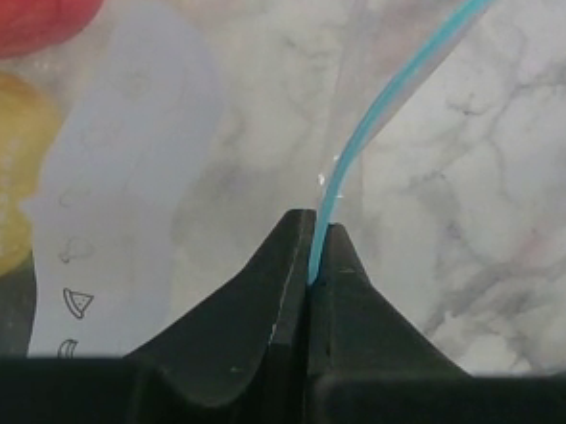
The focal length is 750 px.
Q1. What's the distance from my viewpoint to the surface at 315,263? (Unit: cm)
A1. The surface at 315,263 sits about 11.6 centimeters away.

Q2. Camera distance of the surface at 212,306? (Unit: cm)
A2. Somewhere near 9.9 centimeters.

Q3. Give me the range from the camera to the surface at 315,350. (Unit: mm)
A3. About 85 millimeters.

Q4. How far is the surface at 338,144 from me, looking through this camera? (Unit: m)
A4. That's 0.376 meters.

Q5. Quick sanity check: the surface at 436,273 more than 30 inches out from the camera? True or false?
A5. False.

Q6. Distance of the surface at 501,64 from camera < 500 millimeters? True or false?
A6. True.

